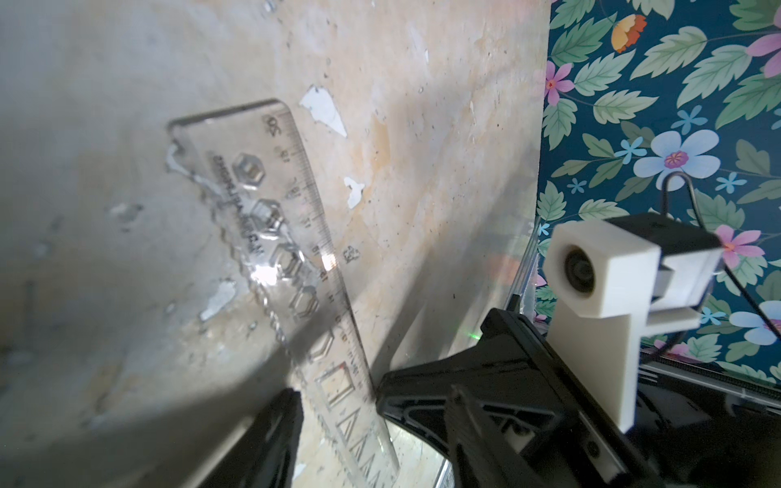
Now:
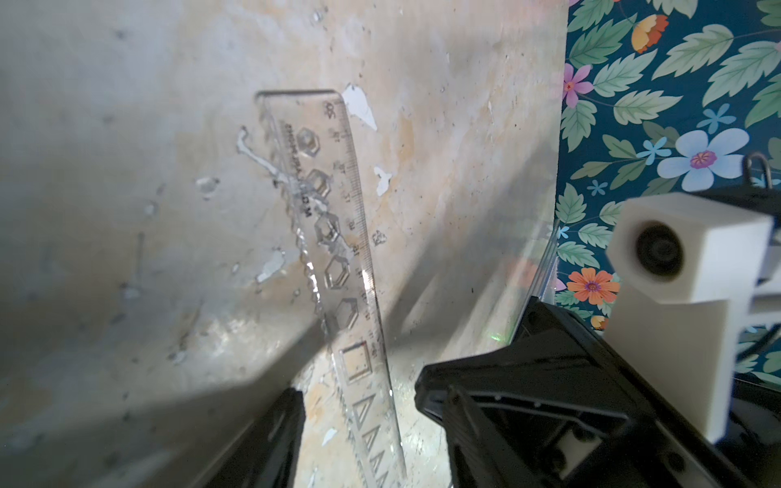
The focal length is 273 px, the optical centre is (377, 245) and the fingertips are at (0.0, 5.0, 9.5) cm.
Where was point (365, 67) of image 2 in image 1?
[331, 66]
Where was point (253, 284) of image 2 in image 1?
[195, 324]
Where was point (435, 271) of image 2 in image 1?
[415, 282]
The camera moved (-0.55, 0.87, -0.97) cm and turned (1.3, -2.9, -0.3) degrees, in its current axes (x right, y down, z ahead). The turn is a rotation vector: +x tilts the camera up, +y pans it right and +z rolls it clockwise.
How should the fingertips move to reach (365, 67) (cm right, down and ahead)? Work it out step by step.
Same point in image 1: (331, 66)
Lens distortion: small
With the camera's turn undone = (331, 66) rotated by (-1.3, 2.9, 0.3) degrees = (347, 76)
Parallax in x = 347 - 365 = -18 px
Pixels from centre = 347 - 377 = -30 px
Depth = (focal length × move right - pixels from centre × move ahead) / parallax = (273 × (-0.55) - (-30) × (-0.97)) / (-18) = (-150.15 - 29.1) / (-18) = -179.25 / (-18) = 10.0 cm
Right of the camera ≈ -0.4 cm
Down from the camera ≈ -6.1 cm
From the fingertips = (right, down, depth) - fingertips = (-0.4, -6.1, 10.0) - (0.0, 5.0, 9.5) = (-0.4, -11.1, 0.5) cm
Would closing now pinch that exact spot? no
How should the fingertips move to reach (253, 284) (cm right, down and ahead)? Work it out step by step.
Same point in image 1: (195, 324)
Lens distortion: small
With the camera's turn undone = (195, 324) rotated by (-1.3, 2.9, 0.3) degrees = (213, 327)
Parallax in y = 327 - 284 = 43 px
Pixels from centre = 327 - 245 = 82 px
Depth = (focal length × move down - pixels from centre × move ahead) / parallax = (273 × 0.87 - 82 × (-0.97)) / 43 = (237.51 - (-79.54)) / 43 = 317.05 / 43 = 7.4 cm
Right of the camera = (x - centre x) × depth / focal length = (253 - 377) × 7.4 / 273 = -3.4 cm
Down from the camera = (y - centre y) × depth / focal length = (284 - 245) × 7.4 / 273 = 1.1 cm
From the fingertips = (right, down, depth) - fingertips = (-3.4, 1.1, 7.4) - (0.0, 5.0, 9.5) = (-3.4, -3.9, -2.1) cm
Would closing now pinch that exact spot? no
